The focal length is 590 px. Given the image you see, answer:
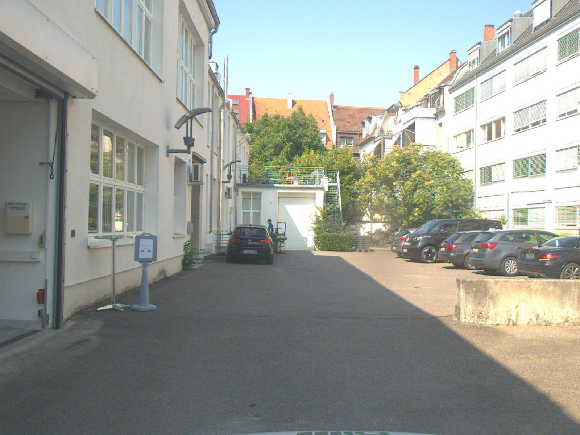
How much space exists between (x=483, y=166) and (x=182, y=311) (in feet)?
123

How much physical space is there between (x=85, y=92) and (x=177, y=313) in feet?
11.3

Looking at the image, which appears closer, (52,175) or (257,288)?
(52,175)

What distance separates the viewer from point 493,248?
18.6 metres

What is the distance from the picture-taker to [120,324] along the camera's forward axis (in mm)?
8524

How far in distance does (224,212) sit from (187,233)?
13.7 meters

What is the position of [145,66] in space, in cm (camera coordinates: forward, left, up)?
(1260, 309, 308)

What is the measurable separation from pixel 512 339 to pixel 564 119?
94.5 feet

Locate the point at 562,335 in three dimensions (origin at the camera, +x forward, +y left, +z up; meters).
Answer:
(8.00, -3.78, -1.57)

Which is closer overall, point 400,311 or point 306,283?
point 400,311

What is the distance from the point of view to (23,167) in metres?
8.21

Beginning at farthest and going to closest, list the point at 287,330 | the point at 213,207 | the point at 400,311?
the point at 213,207 → the point at 400,311 → the point at 287,330

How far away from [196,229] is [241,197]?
17.4 meters

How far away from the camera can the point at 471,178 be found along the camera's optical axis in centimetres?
4519

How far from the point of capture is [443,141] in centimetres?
5044

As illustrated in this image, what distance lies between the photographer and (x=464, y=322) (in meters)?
8.83

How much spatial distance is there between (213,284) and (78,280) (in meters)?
5.10

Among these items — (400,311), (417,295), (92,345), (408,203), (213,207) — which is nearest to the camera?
(92,345)

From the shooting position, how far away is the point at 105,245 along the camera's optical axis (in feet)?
33.4

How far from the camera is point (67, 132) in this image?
8486 millimetres

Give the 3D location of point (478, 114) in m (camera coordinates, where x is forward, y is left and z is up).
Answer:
(44.22, -14.39, 7.50)

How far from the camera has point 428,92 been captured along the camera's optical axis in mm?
63655

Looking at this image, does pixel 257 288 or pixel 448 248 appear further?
pixel 448 248
